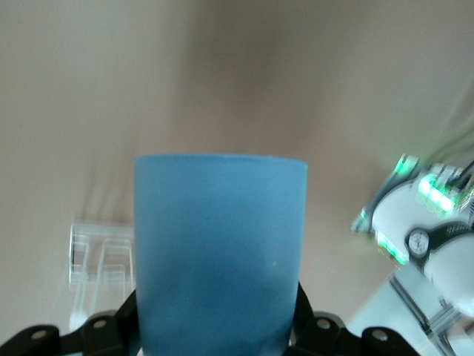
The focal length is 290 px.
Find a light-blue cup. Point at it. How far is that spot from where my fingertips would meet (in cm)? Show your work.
Where the fingertips would meet: at (221, 289), depth ≈ 16.4 cm
Light-blue cup: at (219, 218), depth ≈ 10.8 cm
Ahead = object depth - fingertip depth = 10.8 - 16.4 = -5.6 cm
Right of the fingertips ≈ 0.3 cm
Down from the fingertips ≈ -4.8 cm
Distance = √(ahead² + right² + down²) = √((-5.6)² + 0.3² + (-4.8)²) = 7.4 cm
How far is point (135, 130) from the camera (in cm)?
38.9
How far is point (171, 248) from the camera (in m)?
0.112
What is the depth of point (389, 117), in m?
0.481
